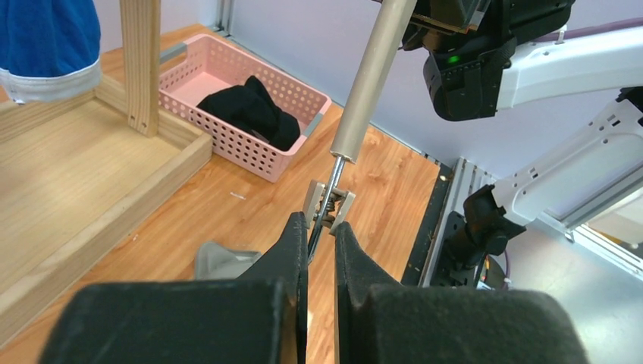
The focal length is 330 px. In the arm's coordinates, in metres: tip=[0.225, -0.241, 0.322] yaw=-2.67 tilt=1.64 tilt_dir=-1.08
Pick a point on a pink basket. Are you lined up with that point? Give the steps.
Pink basket: at (251, 155)
Where the gripper would land if it went straight down: (325, 226)
Gap right in the image ~ -0.059 m
Gap up in the image ~ 0.314 m
Image right, in the arm's axes = (cos(yaw), sin(yaw)) = (cos(-2.67), sin(-2.67)) = (-0.891, -0.454)
Image up, in the arm's axes = (-sin(yaw), cos(yaw)) = (0.454, -0.891)
Move = gap right * image right + gap up * image up = -0.059 * (-0.891, -0.454) + 0.314 * (0.454, -0.891) = (0.195, -0.253) m
Goal = tip + move = (0.225, -0.241) + (0.195, -0.253) = (0.420, -0.494) m
Distance to move = sqrt(0.195**2 + (-0.253)**2) = 0.319 m
Lined up (within 0.02 m)? 0.319 >= 0.02, so no
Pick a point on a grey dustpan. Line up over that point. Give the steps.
Grey dustpan: at (221, 262)
Where the gripper would land if it went straight down: (325, 226)
Gap right in the image ~ -0.062 m
Gap up in the image ~ 0.132 m (measured parallel to the ground, though from here the point appears below the landing spot)
Image right, in the arm's axes = (cos(yaw), sin(yaw)) = (cos(-2.67), sin(-2.67)) = (-0.891, -0.454)
Image up, in the arm's axes = (-sin(yaw), cos(yaw)) = (0.454, -0.891)
Move = gap right * image right + gap up * image up = -0.062 * (-0.891, -0.454) + 0.132 * (0.454, -0.891) = (0.115, -0.089) m
Goal = tip + move = (0.225, -0.241) + (0.115, -0.089) = (0.340, -0.330) m
Distance to move = sqrt(0.115**2 + (-0.089)**2) = 0.145 m
Lined up before the move (within 0.02 m)? 0.145 >= 0.02, so no
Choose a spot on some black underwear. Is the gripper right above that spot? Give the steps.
Black underwear: at (253, 113)
Where the gripper would land if it went straight down: (325, 226)
Gap right in the image ~ -0.072 m
Gap up in the image ~ 0.383 m
Image right, in the arm's axes = (cos(yaw), sin(yaw)) = (cos(-2.67), sin(-2.67)) = (-0.891, -0.454)
Image up, in the arm's axes = (-sin(yaw), cos(yaw)) = (0.454, -0.891)
Move = gap right * image right + gap up * image up = -0.072 * (-0.891, -0.454) + 0.383 * (0.454, -0.891) = (0.238, -0.309) m
Goal = tip + move = (0.225, -0.241) + (0.238, -0.309) = (0.463, -0.550) m
Distance to move = sqrt(0.238**2 + (-0.309)**2) = 0.390 m
Lined up (within 0.02 m)? 0.390 >= 0.02, so no
